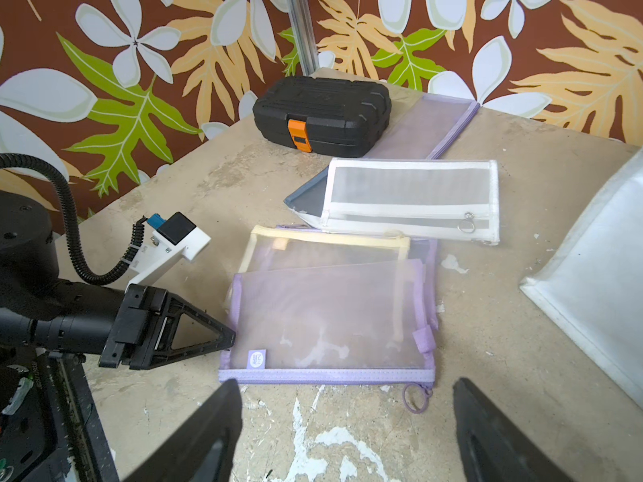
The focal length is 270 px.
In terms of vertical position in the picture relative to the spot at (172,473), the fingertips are further up.
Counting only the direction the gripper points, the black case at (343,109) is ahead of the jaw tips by 42.7 centimetres.
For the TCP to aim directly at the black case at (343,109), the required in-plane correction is 0.7 centimetres left and 6.9 centimetres up.
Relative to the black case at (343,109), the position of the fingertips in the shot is lower.
